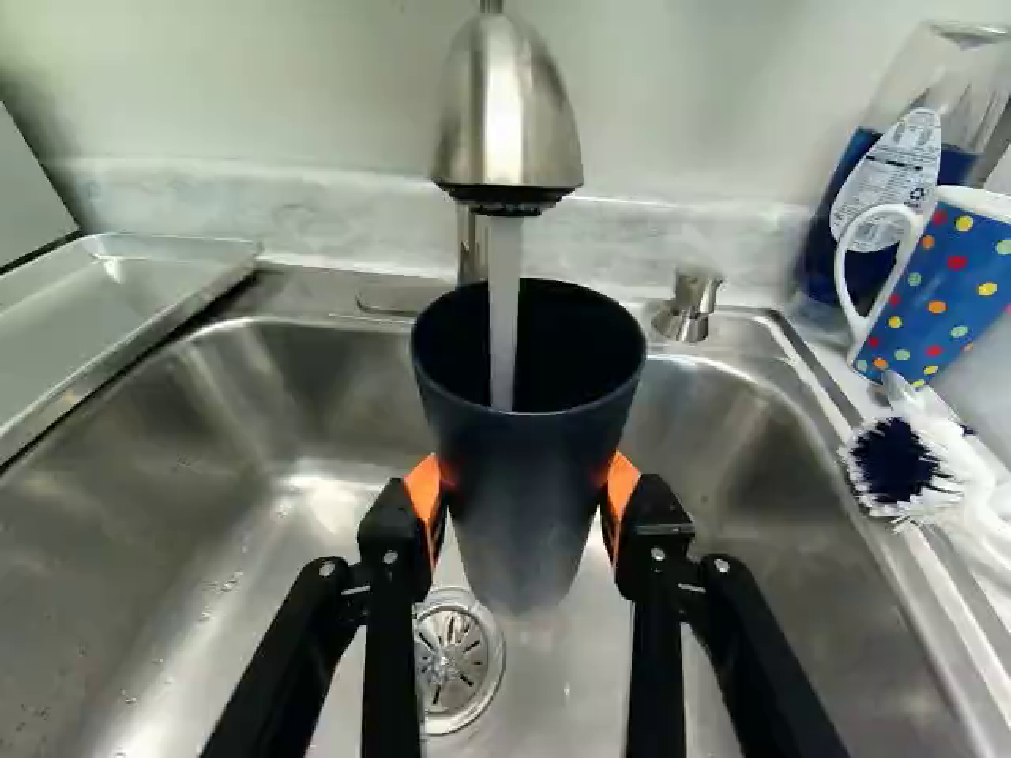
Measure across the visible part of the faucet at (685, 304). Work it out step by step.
True size ≈ 6.4 cm
Edge pixels: (676, 338), (697, 268)
Apparent size = √((697 − 676)² + (338 − 268)²) = 73 px
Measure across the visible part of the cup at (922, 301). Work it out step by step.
True size ≈ 13.2 cm
Edge pixels: (922, 215), (922, 386)
Apparent size = 386 − 215 = 171 px
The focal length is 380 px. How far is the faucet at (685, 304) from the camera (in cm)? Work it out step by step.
Depth = focal length × true size ÷ apparent size = 380 × 6.4 ÷ 73 = 33.3 cm
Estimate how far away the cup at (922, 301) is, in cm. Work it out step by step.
Depth = focal length × true size ÷ apparent size = 380 × 13.2 ÷ 171 = 29.3 cm
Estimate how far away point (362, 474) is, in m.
0.449
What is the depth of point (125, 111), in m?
0.383
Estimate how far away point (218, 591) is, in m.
0.360
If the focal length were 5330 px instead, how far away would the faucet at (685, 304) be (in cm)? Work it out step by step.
Depth = focal length × true size ÷ apparent size = 5330 × 6.4 ÷ 73 = 467.3 cm
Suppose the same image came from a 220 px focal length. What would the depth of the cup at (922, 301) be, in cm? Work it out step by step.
Depth = focal length × true size ÷ apparent size = 220 × 13.2 ÷ 171 = 17.0 cm
